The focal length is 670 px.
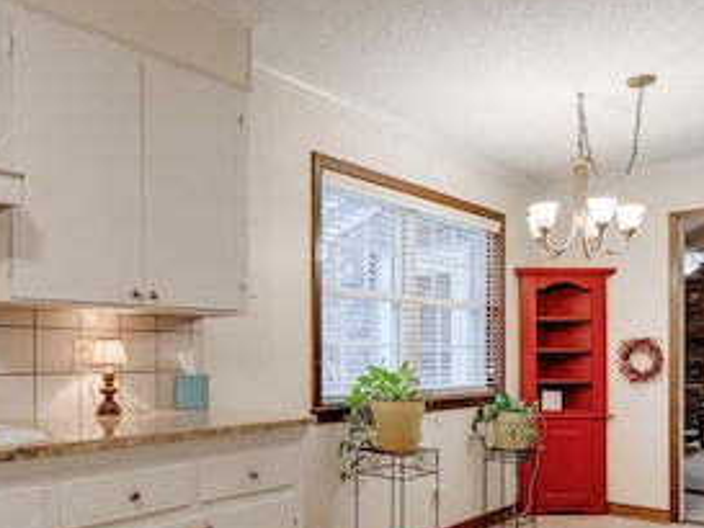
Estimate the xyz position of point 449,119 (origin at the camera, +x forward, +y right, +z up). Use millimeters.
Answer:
(4035, 563, 800)

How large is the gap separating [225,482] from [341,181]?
80.1 inches

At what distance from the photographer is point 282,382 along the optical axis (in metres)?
3.20

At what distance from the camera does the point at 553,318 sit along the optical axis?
198 inches

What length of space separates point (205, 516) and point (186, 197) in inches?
43.8

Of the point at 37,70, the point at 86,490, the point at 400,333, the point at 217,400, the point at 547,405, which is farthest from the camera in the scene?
the point at 547,405

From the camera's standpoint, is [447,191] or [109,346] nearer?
[109,346]

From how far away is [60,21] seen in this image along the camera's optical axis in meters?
2.16

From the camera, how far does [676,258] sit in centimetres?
482

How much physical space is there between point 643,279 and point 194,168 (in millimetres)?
3623

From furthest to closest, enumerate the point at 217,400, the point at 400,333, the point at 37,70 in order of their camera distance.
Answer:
the point at 400,333
the point at 217,400
the point at 37,70

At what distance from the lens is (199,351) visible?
275 cm

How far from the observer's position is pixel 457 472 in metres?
4.27

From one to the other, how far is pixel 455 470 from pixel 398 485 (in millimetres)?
685

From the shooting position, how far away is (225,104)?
8.55 feet

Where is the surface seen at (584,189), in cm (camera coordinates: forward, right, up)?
(335, 112, 34)

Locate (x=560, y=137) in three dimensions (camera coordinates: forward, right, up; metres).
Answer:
(4.32, 1.29, 0.75)

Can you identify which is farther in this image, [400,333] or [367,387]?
[400,333]

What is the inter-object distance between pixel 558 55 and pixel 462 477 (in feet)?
8.60

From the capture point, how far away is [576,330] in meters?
5.17

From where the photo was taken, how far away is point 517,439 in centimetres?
419

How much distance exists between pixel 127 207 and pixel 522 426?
9.66 feet
